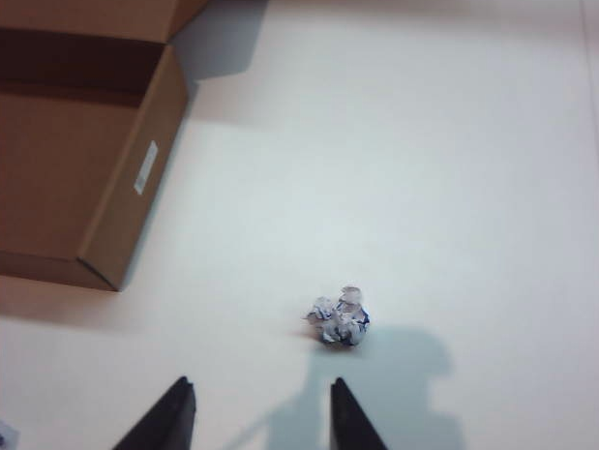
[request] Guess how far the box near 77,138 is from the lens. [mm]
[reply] 384mm
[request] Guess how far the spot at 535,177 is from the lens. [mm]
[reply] 353mm
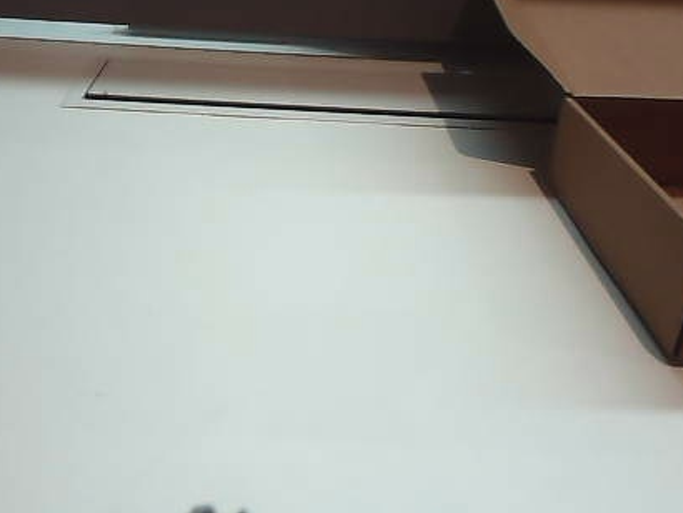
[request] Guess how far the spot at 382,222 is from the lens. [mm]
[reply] 458mm
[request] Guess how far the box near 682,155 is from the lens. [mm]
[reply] 514mm
